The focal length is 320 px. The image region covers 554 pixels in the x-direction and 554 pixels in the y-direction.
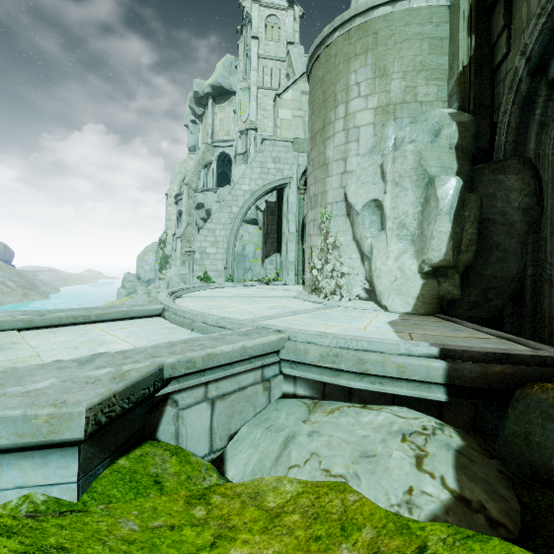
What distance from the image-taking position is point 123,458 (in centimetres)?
265

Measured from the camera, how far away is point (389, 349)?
12.2 ft

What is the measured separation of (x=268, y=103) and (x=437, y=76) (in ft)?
106

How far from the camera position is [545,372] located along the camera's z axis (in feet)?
10.7

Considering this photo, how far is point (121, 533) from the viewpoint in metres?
1.66

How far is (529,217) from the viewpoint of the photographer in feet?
20.7

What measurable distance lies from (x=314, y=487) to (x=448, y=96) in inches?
344

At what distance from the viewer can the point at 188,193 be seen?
3784 cm

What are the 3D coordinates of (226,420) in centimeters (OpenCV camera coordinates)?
(-58, 163, 370)

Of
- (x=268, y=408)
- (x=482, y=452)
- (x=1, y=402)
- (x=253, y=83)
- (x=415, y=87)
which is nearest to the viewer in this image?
(x=1, y=402)

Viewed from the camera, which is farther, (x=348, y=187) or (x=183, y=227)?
(x=183, y=227)

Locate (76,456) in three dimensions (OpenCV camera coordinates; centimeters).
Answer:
(-137, 122, 220)

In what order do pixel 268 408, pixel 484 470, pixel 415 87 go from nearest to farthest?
pixel 484 470, pixel 268 408, pixel 415 87

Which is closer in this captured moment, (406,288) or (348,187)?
(406,288)

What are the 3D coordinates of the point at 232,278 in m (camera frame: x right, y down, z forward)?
(-2.24, 0.06, 15.89)

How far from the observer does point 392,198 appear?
709 centimetres

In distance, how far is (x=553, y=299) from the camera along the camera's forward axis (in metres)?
6.12

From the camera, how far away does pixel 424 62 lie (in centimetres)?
749

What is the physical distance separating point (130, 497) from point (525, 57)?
8.82m

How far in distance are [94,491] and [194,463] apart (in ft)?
2.67

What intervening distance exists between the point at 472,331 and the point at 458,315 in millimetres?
1621

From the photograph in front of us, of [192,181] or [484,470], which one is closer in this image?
[484,470]

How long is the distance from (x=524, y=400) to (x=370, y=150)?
652 centimetres
